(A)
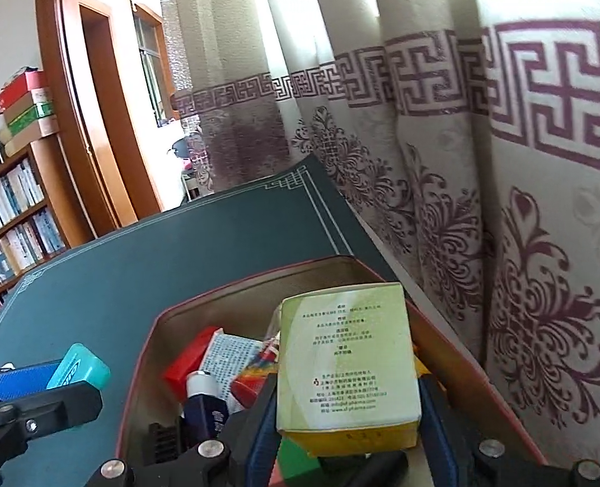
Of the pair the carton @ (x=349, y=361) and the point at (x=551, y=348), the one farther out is the point at (x=551, y=348).
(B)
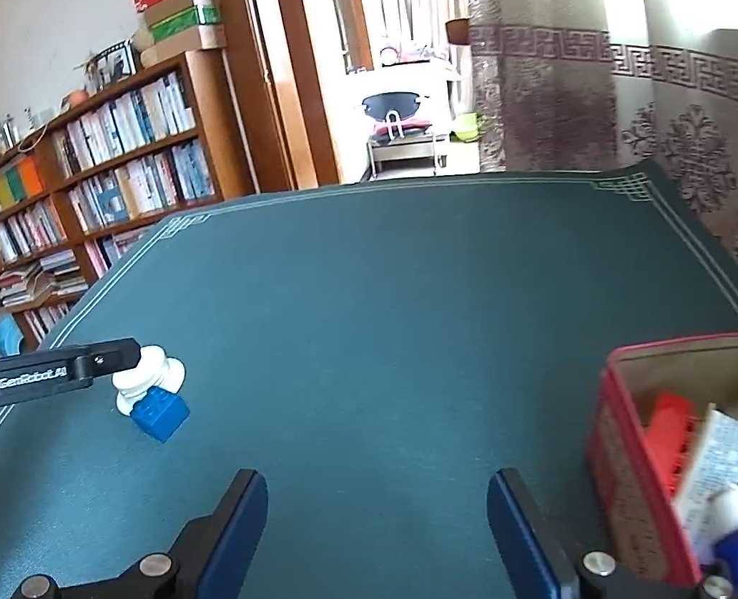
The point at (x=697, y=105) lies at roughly thirty-seven centimetres from the camera.
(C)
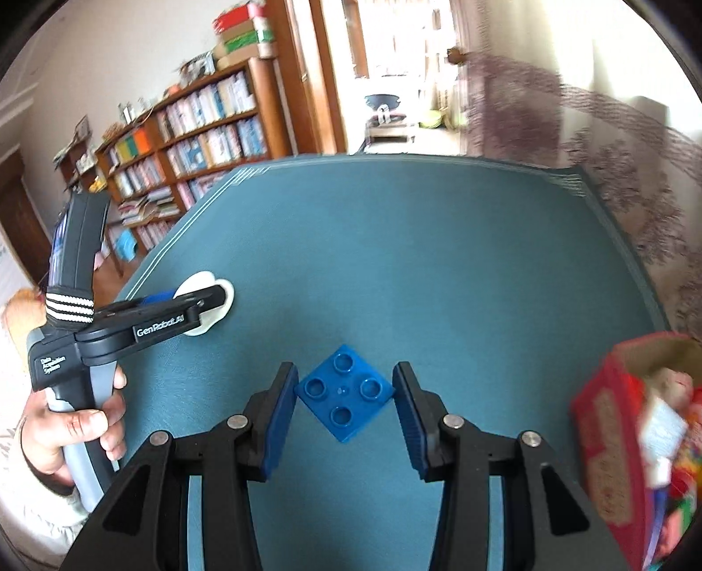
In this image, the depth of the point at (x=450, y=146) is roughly two hundred eighty-three centimetres.
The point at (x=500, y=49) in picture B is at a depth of fifty-two centimetres.
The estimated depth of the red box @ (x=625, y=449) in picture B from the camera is fifteen centimetres.
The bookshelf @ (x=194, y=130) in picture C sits one hundred thirteen centimetres from the camera.
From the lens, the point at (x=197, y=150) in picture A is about seventy centimetres away.
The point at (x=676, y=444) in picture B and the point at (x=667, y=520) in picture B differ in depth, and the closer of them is the point at (x=667, y=520) in picture B.
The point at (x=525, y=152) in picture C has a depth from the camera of forty-two centimetres.
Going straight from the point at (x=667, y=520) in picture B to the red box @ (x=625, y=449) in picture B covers five centimetres.
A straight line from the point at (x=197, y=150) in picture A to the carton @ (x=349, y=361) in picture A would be sixty-eight centimetres long.
